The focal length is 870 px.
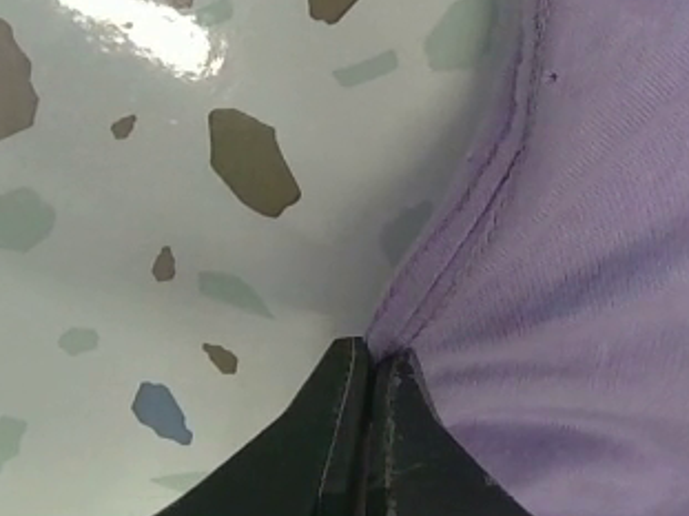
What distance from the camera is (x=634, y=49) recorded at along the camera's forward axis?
0.14 metres

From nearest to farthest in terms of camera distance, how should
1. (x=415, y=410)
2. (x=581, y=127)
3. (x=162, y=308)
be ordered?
(x=415, y=410) → (x=581, y=127) → (x=162, y=308)

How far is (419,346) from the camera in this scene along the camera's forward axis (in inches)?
6.28

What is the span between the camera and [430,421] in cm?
10.5

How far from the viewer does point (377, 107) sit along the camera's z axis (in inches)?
5.69

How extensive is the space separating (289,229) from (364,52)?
0.113 ft

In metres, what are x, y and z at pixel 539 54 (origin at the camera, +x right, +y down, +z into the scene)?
(0.032, -0.033, 0.137)

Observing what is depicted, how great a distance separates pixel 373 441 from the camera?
0.10 meters

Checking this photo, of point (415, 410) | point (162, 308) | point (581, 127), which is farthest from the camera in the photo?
point (162, 308)

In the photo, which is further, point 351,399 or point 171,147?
point 171,147

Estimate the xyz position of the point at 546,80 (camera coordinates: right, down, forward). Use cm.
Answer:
(3.3, -2.9, 13.9)

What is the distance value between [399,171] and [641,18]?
0.155 feet

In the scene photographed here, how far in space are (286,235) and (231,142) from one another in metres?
0.02

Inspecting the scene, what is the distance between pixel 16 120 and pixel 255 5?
0.04 meters

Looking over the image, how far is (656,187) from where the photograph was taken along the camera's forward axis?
0.14 meters

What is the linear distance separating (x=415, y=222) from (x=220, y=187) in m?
0.04

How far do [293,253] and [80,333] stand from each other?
0.142 ft

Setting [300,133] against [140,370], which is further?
[140,370]

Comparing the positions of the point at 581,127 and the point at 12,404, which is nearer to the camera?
the point at 581,127

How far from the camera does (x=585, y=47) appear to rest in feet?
0.45

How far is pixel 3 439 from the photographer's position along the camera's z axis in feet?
0.58

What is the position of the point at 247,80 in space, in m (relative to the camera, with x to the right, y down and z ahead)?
(-0.016, -0.029, 0.143)

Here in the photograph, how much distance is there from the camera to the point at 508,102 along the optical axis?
5.60 inches
